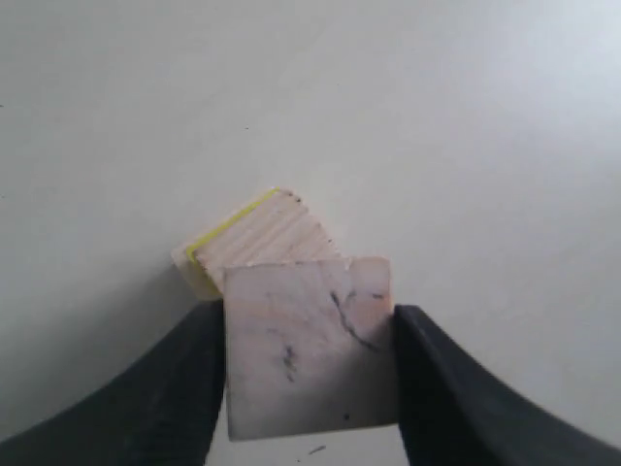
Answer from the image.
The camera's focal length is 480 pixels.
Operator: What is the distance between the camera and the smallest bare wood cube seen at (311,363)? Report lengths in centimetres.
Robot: Looks like 10.7 centimetres.
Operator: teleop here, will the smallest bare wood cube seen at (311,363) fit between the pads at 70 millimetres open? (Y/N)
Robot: Y
